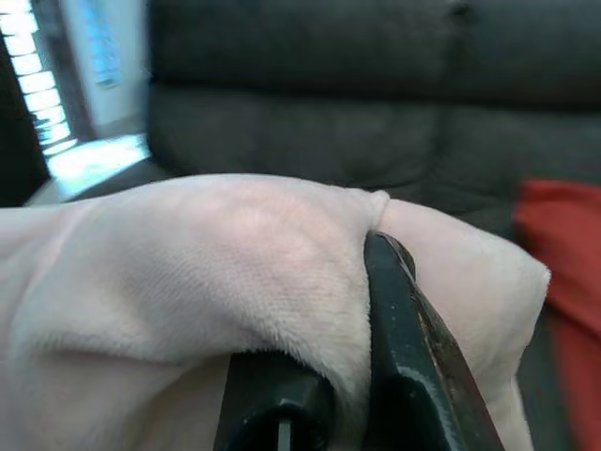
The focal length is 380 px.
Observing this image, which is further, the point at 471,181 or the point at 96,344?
the point at 471,181

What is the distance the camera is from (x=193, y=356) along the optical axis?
61 mm

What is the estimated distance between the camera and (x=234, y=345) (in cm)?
5.8

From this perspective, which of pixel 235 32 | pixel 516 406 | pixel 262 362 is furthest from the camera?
pixel 235 32

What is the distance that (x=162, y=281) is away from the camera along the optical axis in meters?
0.06

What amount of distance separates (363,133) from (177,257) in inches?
31.05

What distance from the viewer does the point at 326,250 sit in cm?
6.2

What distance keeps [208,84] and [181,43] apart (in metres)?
0.10

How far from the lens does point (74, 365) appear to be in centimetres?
6.7

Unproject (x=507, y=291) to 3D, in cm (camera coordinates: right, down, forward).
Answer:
(4.8, 1.7, 8.7)

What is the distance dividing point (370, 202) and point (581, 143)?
2.909 feet

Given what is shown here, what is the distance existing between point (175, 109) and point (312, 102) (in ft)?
1.00

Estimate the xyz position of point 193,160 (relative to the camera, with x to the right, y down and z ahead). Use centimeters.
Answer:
(-23.1, -12.3, 83.9)

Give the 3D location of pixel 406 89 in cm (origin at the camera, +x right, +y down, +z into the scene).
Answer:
(22.8, -26.7, 80.0)

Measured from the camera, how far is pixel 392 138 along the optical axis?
811 millimetres

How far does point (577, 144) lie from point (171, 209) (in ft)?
3.06

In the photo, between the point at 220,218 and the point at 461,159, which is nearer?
the point at 220,218

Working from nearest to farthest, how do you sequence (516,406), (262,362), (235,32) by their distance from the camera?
(262,362) < (516,406) < (235,32)

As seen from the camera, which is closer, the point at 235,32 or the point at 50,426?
the point at 50,426

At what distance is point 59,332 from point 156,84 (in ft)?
3.02

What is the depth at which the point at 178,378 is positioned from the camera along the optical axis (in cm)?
6.5

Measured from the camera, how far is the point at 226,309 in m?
0.06

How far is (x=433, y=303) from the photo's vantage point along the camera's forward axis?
0.08m
